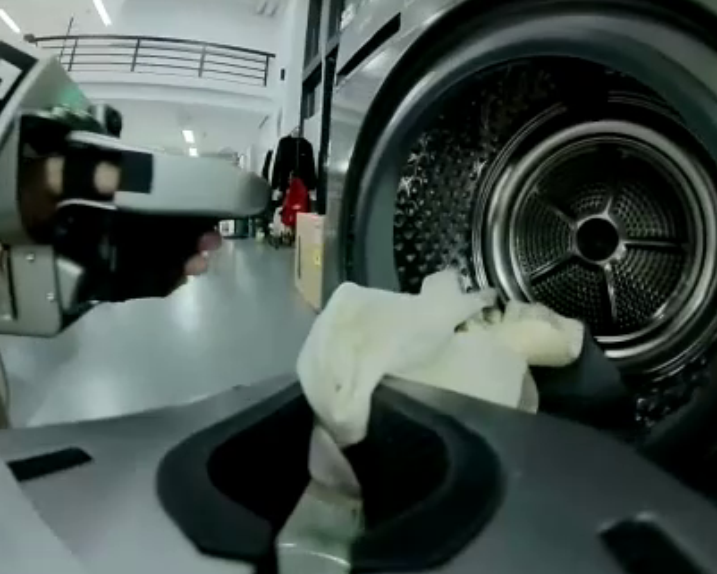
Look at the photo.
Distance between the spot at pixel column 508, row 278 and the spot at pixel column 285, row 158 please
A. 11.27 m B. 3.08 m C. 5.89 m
B
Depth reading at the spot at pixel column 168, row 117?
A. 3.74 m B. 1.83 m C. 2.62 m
A
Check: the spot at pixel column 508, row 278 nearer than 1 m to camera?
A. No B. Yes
B
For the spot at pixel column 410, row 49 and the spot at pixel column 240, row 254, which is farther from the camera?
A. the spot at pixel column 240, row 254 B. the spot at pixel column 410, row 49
A
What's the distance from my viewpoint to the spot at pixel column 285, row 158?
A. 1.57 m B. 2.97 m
B
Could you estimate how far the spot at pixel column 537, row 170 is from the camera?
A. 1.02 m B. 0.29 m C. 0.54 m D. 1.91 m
C
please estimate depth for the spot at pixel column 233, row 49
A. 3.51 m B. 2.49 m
A
